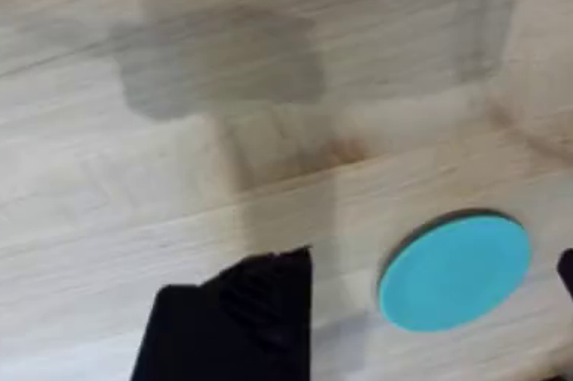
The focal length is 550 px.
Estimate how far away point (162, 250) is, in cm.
32.5
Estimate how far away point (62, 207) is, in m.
0.290
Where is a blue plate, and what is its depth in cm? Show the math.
Location: (455, 271)
Edges: (381, 309), (527, 236)
Size in the image = √((527 − 381)² + (309 − 236)²) = 163 px
Physical size ≈ 11.5 cm
Depth = focal length × physical size ÷ size in the image = 550 × 11.5 ÷ 163 = 38.8 cm
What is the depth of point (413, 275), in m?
0.389
